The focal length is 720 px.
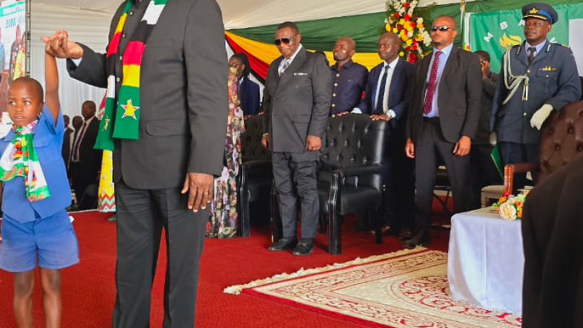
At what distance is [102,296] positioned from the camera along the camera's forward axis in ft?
13.4

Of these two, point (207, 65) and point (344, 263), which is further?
point (344, 263)

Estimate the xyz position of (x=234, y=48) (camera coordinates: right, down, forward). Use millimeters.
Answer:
(-844, -1716, 10688)

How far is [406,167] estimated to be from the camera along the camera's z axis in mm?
6628

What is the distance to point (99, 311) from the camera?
3.76m

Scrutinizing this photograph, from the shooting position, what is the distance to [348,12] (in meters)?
9.72

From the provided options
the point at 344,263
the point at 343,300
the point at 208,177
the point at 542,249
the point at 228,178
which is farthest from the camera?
the point at 228,178

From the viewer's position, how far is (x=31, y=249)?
2823 mm

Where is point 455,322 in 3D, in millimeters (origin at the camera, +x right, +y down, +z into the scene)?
(808, 785, 3721)

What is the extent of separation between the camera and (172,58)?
8.93ft

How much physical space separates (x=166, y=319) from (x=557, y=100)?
11.3 feet

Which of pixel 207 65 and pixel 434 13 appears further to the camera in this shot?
pixel 434 13

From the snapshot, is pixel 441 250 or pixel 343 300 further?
pixel 441 250

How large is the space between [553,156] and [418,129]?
1563 millimetres

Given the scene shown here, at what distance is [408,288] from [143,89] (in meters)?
2.35

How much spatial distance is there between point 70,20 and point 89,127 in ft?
5.31

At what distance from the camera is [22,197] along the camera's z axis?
280 cm

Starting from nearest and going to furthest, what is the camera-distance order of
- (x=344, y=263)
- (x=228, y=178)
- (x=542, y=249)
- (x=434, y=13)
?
(x=542, y=249), (x=344, y=263), (x=228, y=178), (x=434, y=13)

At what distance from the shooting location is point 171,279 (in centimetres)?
281

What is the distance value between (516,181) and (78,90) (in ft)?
22.6

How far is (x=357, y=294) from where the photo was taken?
4229mm

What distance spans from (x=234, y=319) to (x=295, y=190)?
2.19 m

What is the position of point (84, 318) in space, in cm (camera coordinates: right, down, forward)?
(-105, 79, 362)
